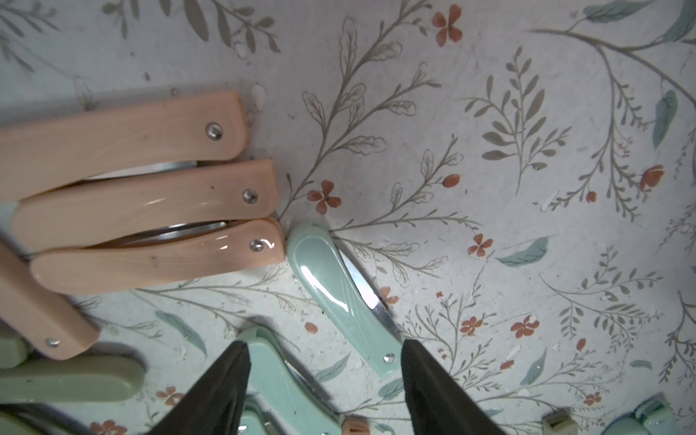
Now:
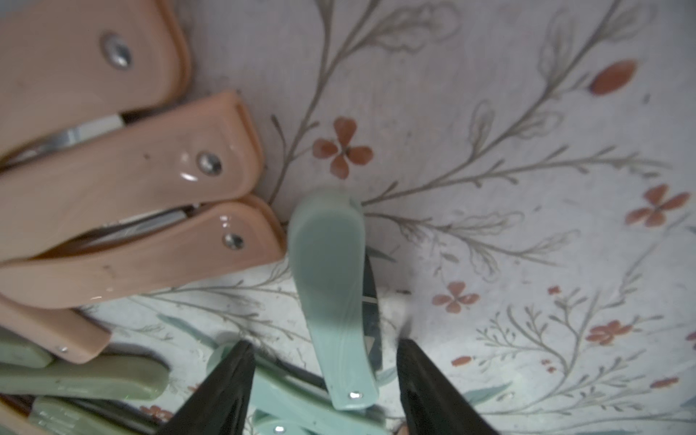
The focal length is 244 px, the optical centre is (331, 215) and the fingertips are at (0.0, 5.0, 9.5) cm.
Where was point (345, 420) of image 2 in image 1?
[316, 411]
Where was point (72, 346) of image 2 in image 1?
[67, 338]
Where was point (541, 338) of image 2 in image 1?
[436, 331]
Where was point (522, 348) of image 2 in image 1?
[425, 339]
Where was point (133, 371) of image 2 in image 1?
[114, 368]
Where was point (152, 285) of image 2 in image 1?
[179, 276]
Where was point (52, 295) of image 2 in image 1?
[86, 280]
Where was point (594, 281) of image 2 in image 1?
[459, 289]
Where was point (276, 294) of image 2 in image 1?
[264, 293]
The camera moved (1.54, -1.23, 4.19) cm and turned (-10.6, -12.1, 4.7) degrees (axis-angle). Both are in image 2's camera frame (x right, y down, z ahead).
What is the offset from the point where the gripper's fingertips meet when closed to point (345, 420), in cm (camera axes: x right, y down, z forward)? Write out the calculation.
Match in image 1: (316, 411)
Lens distortion: small
Without the rotation = (316, 411) rotated by (10.6, 12.1, -4.7) degrees = (379, 346)
Disparity in y = 346 - 420 = -74 px
Pixels from centre = 346 - 215 = 131 px
Depth = (focal length * move down - pixels from centre * move ahead) / disparity = (244 * (-1.23) - 131 * 4.19) / (-74) = (-300.12 - 548.89) / (-74) = -849.01 / (-74) = 11.5 cm
Right of the camera ~ 0.7 cm
Down from the camera ~ 9.0 cm
From the fingertips = (right, down, depth) - fingertips = (0.7, 9.0, 11.5) - (0.0, 5.0, 9.5) = (0.7, 4.0, 2.0) cm
If I closed now, would that point be between the fingertips? no
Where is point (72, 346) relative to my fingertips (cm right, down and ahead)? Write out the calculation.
Match in image 1: (67, 338)
Lens distortion: small
Without the rotation = (67, 338) rotated by (10.6, 12.1, -4.7) degrees = (178, 285)
Disparity in x = 178 - 72 = 106 px
Pixels from centre = 178 - 331 = -153 px
Depth = (focal length * move right - pixels from centre * move ahead) / disparity = (244 * 1.54 - (-153) * 4.19) / 106 = (375.76 - (-641.07)) / 106 = 1016.83 / 106 = 9.6 cm
Right of the camera ~ -10.2 cm
Down from the camera ~ 4.9 cm
From the fingertips = (right, down, depth) - fingertips = (-10.2, 4.9, 9.6) - (0.0, 5.0, 9.5) = (-10.2, -0.1, 0.1) cm
If I closed now, would that point be between the fingertips? no
